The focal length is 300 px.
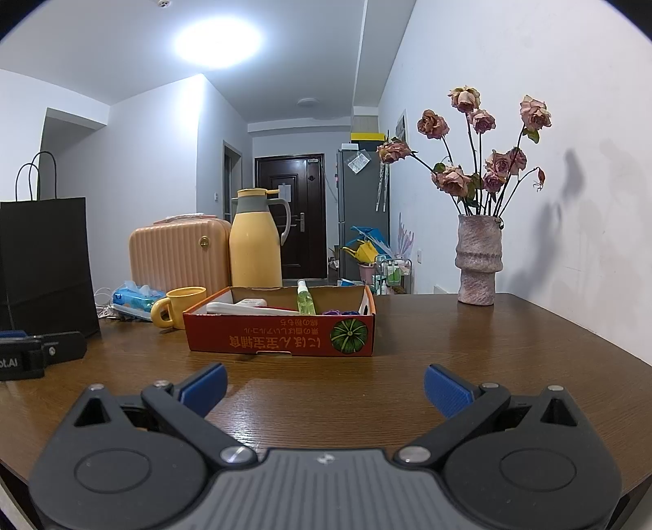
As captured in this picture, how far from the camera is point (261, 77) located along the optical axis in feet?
9.23

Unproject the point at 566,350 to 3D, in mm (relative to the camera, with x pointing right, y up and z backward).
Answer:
(449, -105, -432)

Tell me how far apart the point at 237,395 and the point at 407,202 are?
7.747ft

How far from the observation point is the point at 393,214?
3.04 m

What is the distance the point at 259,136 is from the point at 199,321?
4.99 meters

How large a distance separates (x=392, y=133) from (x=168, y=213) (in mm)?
2434

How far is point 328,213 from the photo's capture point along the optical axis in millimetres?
4887

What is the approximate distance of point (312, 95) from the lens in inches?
135.33

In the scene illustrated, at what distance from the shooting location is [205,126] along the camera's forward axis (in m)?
2.77

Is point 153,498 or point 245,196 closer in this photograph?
point 153,498

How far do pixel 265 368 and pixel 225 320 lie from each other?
10.5 cm

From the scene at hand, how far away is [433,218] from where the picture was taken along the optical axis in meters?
1.75

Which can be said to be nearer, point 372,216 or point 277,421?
point 277,421

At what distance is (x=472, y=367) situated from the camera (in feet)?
1.38

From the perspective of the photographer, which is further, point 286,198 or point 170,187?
point 286,198

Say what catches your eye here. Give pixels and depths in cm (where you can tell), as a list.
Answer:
- green spray bottle (305, 301): 62.4 cm
- yellow mug (179, 307)
- shallow red cardboard box (281, 336): 47.8 cm

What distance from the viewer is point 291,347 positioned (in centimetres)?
48.3

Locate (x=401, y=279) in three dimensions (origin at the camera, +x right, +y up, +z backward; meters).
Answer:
(0.578, 0.114, -2.300)
